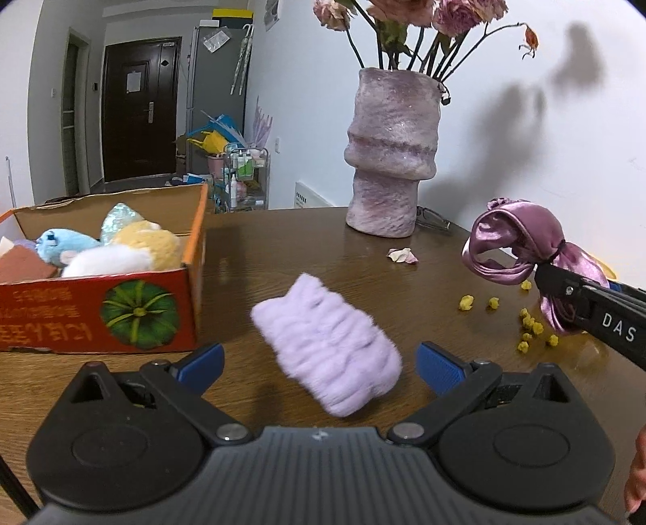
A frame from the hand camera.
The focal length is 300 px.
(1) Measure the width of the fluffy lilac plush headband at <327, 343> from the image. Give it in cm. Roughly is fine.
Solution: Approximately 6 centimeters.
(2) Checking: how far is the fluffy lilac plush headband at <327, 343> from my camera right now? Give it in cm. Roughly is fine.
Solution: It's 16 centimeters away.
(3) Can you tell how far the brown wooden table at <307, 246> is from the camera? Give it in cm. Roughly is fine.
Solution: 38 centimeters.
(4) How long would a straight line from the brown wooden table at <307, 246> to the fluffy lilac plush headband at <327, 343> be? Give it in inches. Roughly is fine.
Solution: roughly 9 inches
